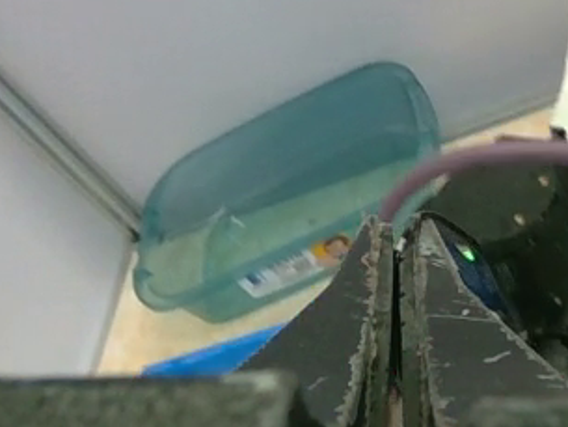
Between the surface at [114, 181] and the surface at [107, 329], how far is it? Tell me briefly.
Looks like 19.7 cm.
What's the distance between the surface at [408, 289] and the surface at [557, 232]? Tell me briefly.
It comes to 23.5 cm.
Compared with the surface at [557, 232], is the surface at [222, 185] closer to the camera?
no
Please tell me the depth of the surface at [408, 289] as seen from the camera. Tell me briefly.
Approximately 10.8 cm.
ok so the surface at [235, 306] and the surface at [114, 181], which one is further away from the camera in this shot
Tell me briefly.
The surface at [114, 181].
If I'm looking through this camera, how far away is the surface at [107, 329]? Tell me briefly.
Its depth is about 105.7 cm.
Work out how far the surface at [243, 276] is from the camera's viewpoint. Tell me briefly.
About 84.6 cm.
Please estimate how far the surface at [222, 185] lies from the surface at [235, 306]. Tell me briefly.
Roughly 20.6 cm in a straight line.
